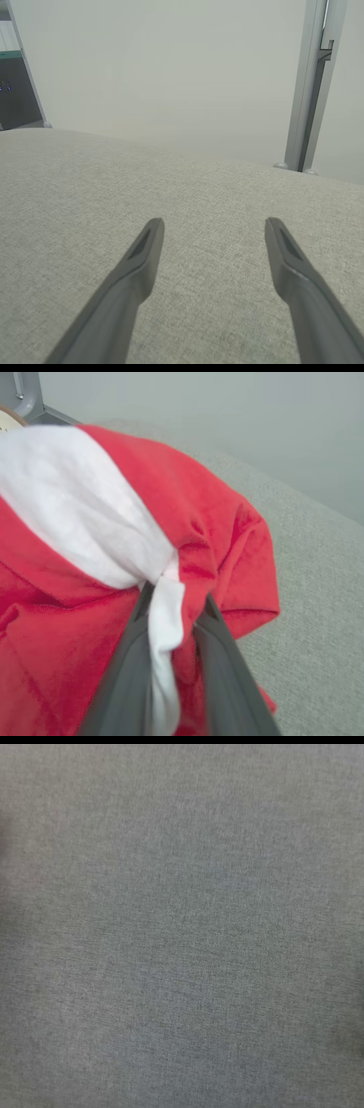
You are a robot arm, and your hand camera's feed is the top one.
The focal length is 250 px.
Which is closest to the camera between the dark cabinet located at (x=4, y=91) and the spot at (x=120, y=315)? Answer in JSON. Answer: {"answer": "spot at (x=120, y=315)"}
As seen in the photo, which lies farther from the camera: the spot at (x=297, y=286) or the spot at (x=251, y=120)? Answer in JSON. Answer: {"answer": "spot at (x=251, y=120)"}
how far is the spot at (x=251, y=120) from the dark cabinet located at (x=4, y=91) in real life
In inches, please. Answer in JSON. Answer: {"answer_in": 71.5}
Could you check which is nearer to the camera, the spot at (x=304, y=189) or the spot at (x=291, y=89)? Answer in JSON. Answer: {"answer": "spot at (x=304, y=189)"}
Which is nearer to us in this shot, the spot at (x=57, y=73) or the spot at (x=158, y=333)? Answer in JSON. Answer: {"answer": "spot at (x=158, y=333)"}
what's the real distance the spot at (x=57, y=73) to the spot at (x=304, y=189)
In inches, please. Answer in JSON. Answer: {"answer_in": 40.0}
